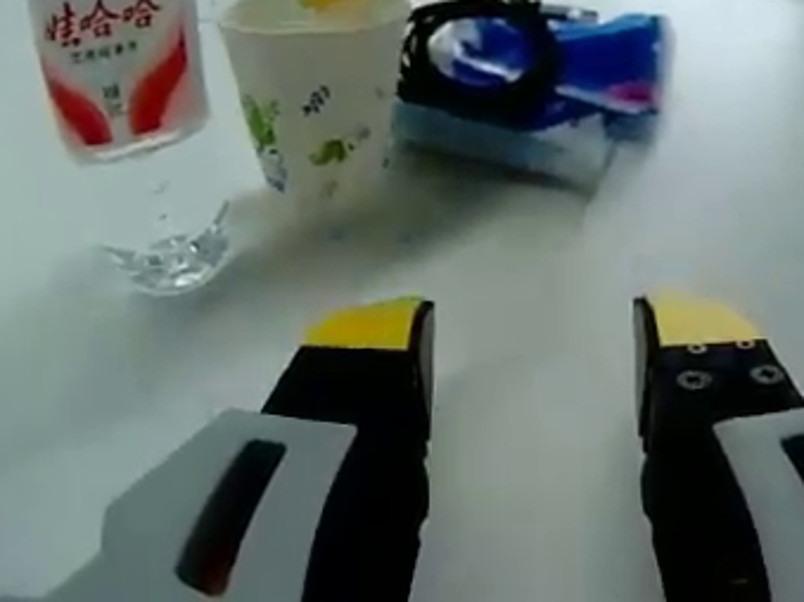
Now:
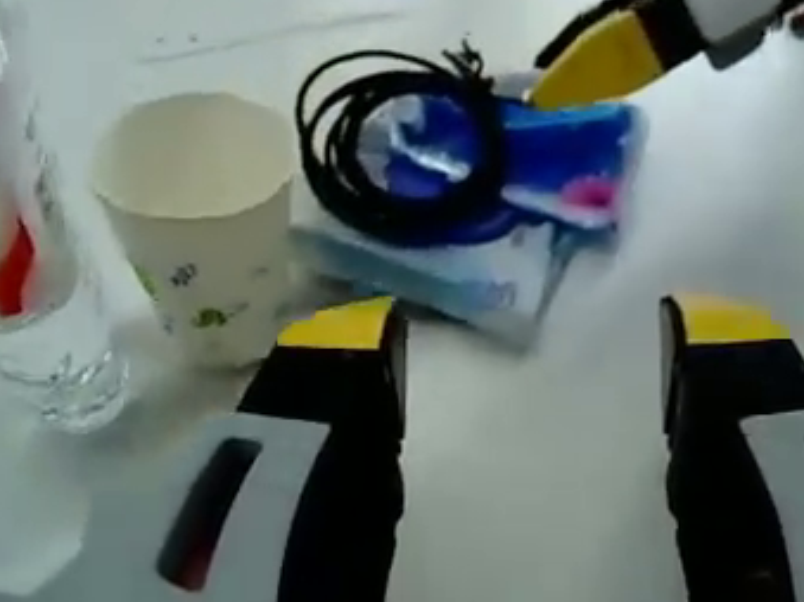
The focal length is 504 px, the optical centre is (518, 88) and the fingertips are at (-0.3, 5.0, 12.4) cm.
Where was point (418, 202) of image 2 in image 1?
[486, 90]
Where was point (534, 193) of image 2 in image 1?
[583, 90]
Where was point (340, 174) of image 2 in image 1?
[416, 72]
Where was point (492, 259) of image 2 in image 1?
[554, 132]
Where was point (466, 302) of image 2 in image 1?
[536, 156]
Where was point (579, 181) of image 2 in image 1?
[620, 83]
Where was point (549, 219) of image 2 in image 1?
[598, 109]
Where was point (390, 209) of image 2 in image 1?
[463, 95]
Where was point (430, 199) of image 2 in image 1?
[496, 88]
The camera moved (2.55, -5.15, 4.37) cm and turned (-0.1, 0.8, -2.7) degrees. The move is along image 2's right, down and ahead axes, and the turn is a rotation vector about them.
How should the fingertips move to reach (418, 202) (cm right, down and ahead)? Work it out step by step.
Match in image 1: (486, 90)
Lens distortion: small
Without the rotation = (486, 90) rotated by (0.1, -0.8, 2.7) degrees = (479, 87)
Shift in y = 87 − 202 = -115 px
Pixels from centre = 87 − 88 = -1 px
Depth = (focal length × move down − pixels from centre × move ahead) ÷ shift = (504 × (-5.15) − (-1) × 4.37) ÷ (-115) = (-2595.6 − (-4.37)) ÷ (-115) = -2591.23 ÷ (-115) = 22.5 cm
Right of the camera ≈ -4.6 cm
Down from the camera ≈ 5.3 cm
Offset = (right, down, depth) − fingertips = (-4.6, 5.3, 22.5) − (-0.3, 5.0, 12.4) = (-4.3, 0.3, 10.1) cm
Between the fingers? no
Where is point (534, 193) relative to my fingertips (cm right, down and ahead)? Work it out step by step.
Match in image 1: (583, 90)
Lens distortion: small
Without the rotation = (583, 90) rotated by (0.1, -0.8, 2.7) degrees = (576, 92)
Shift in y = 92 − 193 = -101 px
Pixels from centre = 92 − 88 = 4 px
Depth = (focal length × move down − pixels from centre × move ahead) ÷ shift = (504 × (-5.15) − 4 × 4.37) ÷ (-101) = (-2595.6 − 17.48) ÷ (-101) = -2613.08 ÷ (-101) = 25.9 cm
Right of the camera = (x − centre x) × depth ÷ focal length = (534 − 518) × 25.9 ÷ 504 = 0.8 cm
Down from the camera = (y − centre y) × depth ÷ focal length = (193 − 88) × 25.9 ÷ 504 = 5.4 cm
Offset = (right, down, depth) − fingertips = (0.8, 5.4, 25.9) − (-0.3, 5.0, 12.4) = (1.1, 0.4, 13.5) cm
Between the fingers? no
